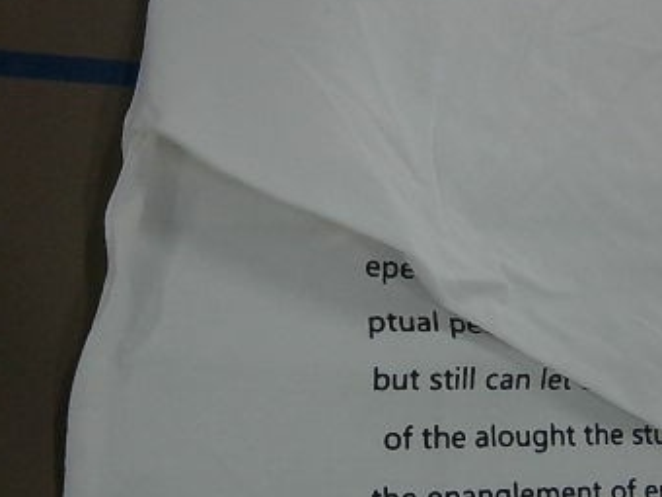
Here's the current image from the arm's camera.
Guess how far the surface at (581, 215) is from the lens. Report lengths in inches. 15.0 inches.
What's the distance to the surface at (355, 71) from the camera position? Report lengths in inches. 14.6 inches.
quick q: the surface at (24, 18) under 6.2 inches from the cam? No.
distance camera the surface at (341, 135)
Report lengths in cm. 36.3 centimeters.
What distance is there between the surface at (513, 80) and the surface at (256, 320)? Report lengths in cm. 15.2 centimeters.
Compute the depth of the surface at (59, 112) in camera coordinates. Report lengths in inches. 13.3 inches.
